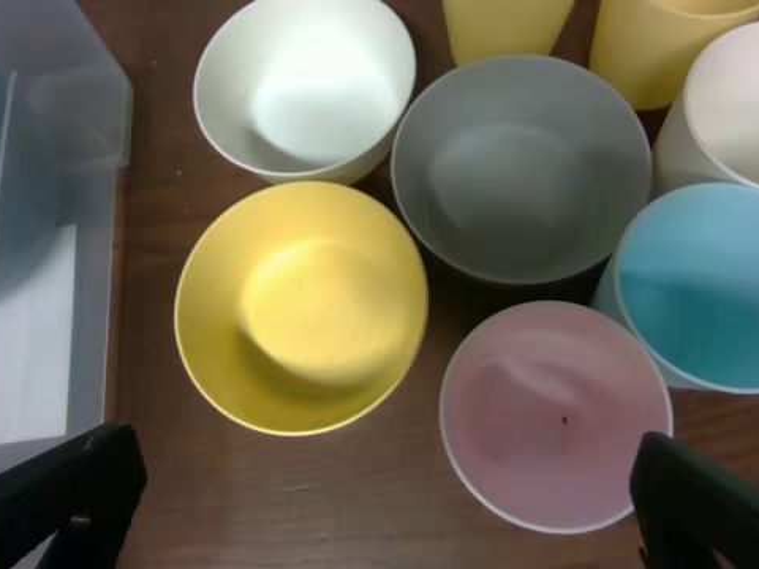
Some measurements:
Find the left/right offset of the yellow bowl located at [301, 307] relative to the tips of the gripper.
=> Left by 44 mm
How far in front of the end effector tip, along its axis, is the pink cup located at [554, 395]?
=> 132 mm
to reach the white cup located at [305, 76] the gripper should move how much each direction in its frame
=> Left by 47 mm; up by 55 mm; forward by 269 mm
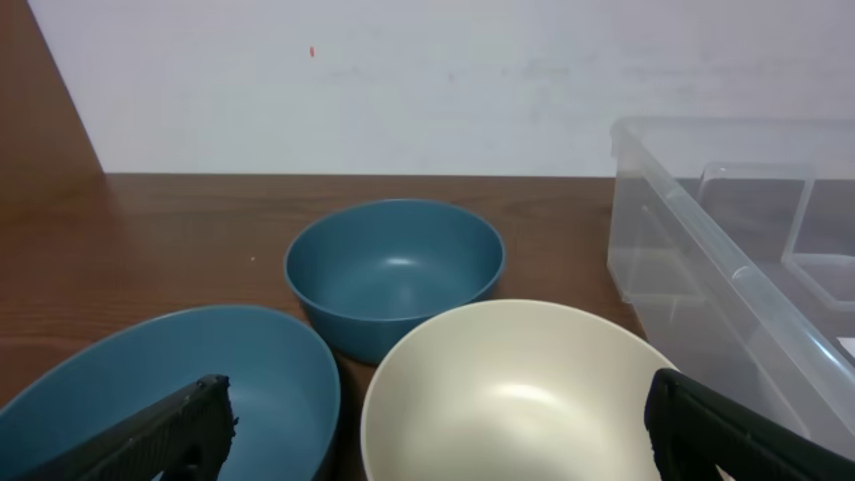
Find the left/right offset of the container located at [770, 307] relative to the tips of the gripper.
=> Right by 132 mm
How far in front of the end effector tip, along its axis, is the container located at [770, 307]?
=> 68 mm
